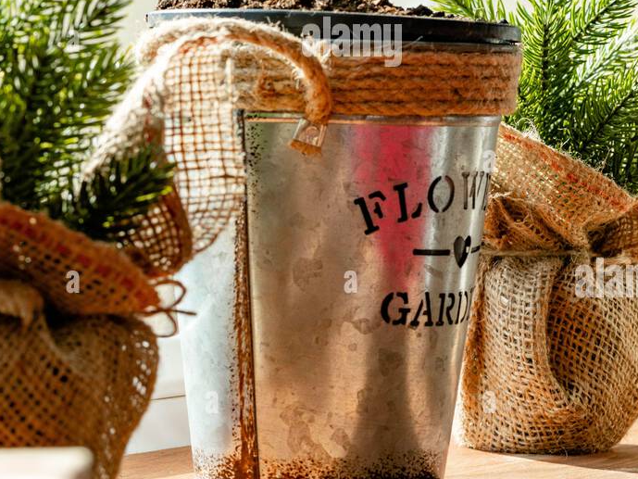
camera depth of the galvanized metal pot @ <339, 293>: 0.781 m
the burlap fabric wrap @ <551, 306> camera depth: 0.883 m
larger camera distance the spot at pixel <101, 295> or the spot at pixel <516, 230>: the spot at pixel <516, 230>
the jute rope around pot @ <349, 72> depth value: 0.768 m
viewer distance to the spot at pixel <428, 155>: 0.787 m
